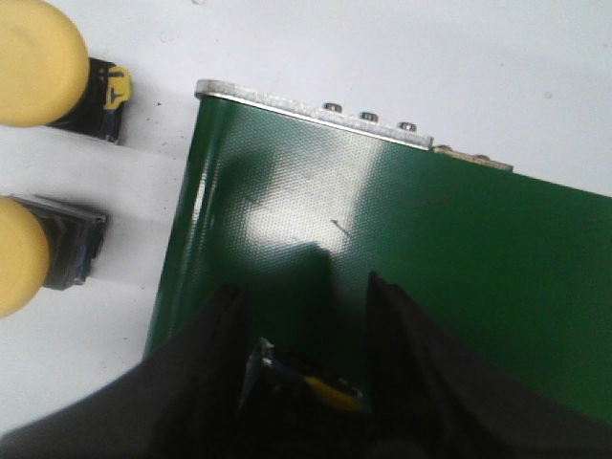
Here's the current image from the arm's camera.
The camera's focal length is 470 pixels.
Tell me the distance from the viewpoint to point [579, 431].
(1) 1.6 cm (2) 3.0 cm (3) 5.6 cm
(3)

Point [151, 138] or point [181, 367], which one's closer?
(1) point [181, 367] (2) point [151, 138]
(1)

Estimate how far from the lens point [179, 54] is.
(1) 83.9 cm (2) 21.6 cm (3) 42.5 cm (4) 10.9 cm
(2)

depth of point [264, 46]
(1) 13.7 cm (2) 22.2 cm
(2)

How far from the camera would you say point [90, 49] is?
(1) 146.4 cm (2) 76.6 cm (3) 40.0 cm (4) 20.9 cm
(4)

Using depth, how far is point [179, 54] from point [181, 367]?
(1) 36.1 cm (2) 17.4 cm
(2)

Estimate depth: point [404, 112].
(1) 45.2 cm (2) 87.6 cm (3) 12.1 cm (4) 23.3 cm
(4)

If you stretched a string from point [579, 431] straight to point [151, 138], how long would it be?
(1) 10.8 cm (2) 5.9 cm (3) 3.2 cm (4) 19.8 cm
(4)

